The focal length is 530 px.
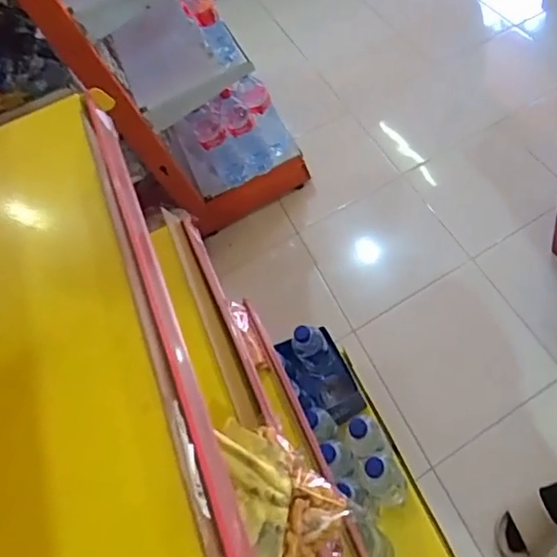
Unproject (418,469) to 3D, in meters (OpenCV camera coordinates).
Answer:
(0.342, 0.446, 1.324)

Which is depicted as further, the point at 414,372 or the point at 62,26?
the point at 414,372

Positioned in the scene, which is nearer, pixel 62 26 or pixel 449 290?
pixel 62 26

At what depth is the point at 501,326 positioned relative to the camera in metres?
1.42

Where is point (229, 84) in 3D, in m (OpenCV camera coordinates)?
(-0.144, -0.583, 1.575)

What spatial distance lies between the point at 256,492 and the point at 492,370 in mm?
1049

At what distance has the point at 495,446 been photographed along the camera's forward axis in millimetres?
1304

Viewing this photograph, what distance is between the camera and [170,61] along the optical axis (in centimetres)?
152.3

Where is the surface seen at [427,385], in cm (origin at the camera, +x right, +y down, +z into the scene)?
(39.7, 27.8, 141.8)

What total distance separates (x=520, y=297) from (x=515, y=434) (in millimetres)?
361

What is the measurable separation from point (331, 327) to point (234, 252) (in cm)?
41.1

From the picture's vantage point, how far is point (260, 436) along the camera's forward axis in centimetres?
53.0

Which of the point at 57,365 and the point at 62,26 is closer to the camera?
the point at 57,365

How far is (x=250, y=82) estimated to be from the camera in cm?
163.5

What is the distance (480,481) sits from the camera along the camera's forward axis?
1.27 m

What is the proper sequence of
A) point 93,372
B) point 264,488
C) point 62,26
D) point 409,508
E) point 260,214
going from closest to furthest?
point 93,372
point 264,488
point 409,508
point 62,26
point 260,214

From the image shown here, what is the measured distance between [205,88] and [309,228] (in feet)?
1.93

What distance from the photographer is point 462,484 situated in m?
1.27

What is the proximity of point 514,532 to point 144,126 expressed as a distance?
1343 millimetres

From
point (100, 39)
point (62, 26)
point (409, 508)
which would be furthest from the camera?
point (100, 39)

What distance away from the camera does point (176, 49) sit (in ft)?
4.94

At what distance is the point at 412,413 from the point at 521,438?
0.27 m

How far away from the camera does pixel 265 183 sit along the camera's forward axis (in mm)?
1833
